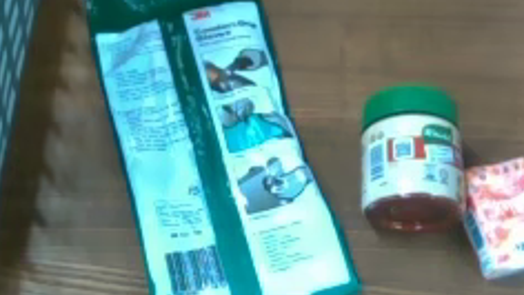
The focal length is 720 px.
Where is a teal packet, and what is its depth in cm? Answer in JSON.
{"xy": [240, 234], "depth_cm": 48.6}
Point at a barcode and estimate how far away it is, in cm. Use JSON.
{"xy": [196, 269], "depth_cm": 47.3}
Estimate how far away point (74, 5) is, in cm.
58.9
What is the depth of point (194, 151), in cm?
51.3
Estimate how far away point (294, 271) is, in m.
0.474
